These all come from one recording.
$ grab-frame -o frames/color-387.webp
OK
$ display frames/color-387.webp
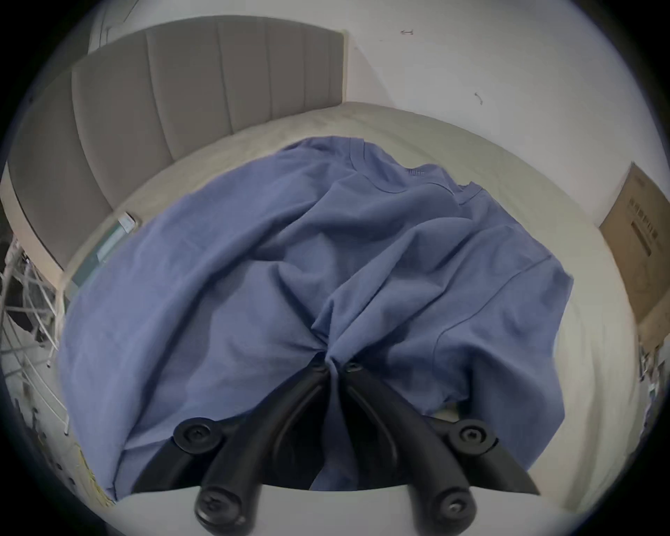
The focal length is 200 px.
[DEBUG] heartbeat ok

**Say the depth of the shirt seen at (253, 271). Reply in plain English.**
The shirt seen at (253, 271) sits about 11.5 cm away.

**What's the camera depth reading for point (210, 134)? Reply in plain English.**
It's roughly 31.6 cm from the lens.

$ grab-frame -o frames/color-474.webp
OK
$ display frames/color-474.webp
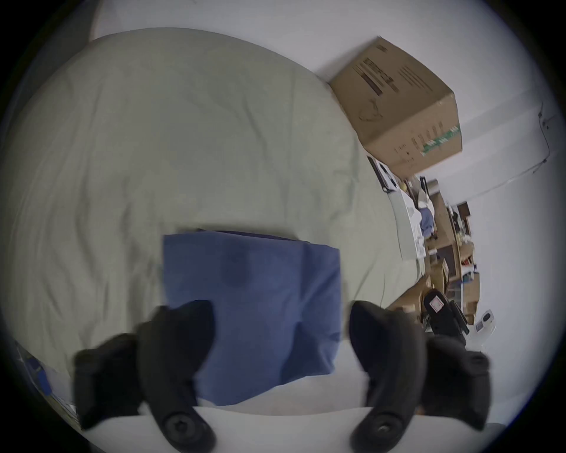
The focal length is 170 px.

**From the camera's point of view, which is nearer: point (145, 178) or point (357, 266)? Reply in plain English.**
Should be point (145, 178).

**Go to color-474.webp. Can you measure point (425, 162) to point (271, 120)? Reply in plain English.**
About 92.7 cm.

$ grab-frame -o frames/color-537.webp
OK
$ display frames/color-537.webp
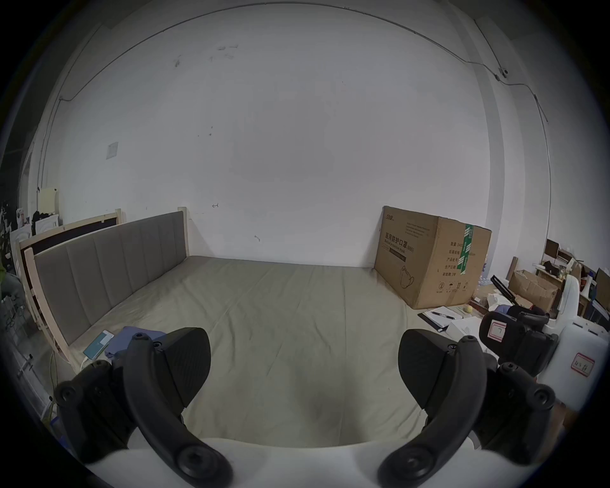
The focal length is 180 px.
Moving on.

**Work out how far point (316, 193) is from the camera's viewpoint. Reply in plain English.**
Roughly 123.4 cm.

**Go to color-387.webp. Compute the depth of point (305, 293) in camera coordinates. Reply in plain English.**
Around 10.6 cm.

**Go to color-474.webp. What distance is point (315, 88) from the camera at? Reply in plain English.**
Maybe 57.6 cm.

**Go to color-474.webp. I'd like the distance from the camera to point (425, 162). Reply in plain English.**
It's about 69.1 cm away.

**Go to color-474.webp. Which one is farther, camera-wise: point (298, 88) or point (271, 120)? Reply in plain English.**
Probably point (298, 88).

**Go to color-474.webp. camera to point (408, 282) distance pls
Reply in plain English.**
The depth is 53.1 cm.

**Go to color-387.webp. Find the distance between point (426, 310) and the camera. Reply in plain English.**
Close to 10.4 cm.

